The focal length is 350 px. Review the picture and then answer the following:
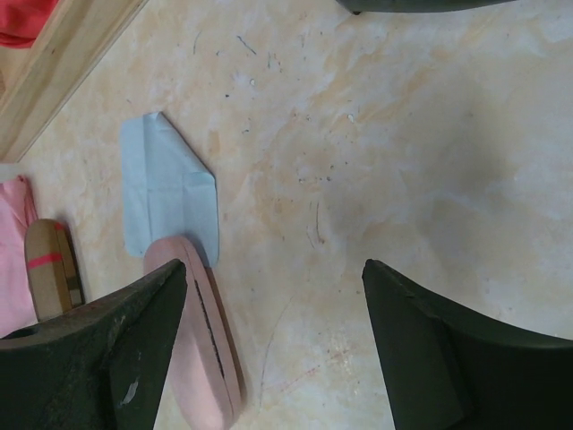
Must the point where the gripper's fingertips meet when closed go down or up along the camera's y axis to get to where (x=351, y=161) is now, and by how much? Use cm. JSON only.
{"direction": "up", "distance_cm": 5.5}

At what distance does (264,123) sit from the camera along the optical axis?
25.1cm

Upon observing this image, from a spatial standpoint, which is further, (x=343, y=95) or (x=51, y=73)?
(x=51, y=73)

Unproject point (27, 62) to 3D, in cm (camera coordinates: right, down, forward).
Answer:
(-25.8, -15.5, 34.6)

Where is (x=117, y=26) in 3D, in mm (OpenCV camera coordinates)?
(-161, -183, 331)

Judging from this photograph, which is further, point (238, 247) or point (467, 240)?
point (238, 247)

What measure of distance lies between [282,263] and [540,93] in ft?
0.57

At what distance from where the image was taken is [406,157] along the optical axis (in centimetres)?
19.7

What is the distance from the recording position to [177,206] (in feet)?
1.02

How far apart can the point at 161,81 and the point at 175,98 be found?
0.03 meters

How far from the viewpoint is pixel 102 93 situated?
36.8cm

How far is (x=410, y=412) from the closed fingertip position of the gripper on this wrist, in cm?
7.3

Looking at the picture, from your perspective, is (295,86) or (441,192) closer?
(441,192)

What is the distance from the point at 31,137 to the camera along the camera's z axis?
0.46 metres

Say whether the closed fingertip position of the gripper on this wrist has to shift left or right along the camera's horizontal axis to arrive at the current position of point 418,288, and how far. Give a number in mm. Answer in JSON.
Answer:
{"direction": "right", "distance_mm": 45}

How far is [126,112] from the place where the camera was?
345 millimetres

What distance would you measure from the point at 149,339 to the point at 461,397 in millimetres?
85

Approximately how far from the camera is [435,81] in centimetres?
18.5

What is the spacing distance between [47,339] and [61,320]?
1.9cm

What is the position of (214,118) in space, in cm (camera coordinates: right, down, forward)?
(-5.7, -7.9, 27.8)

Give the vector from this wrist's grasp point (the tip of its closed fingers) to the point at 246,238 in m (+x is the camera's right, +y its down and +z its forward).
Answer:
(-0.027, -0.004, 0.119)

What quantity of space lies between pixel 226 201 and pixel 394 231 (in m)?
0.13

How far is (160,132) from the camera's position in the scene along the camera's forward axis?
0.994 ft

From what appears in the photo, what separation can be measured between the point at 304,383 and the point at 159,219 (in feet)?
0.63

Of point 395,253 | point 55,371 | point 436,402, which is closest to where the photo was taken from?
point 55,371

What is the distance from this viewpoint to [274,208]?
25.1cm

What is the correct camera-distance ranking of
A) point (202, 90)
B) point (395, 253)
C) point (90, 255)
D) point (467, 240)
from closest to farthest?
point (467, 240) → point (395, 253) → point (202, 90) → point (90, 255)
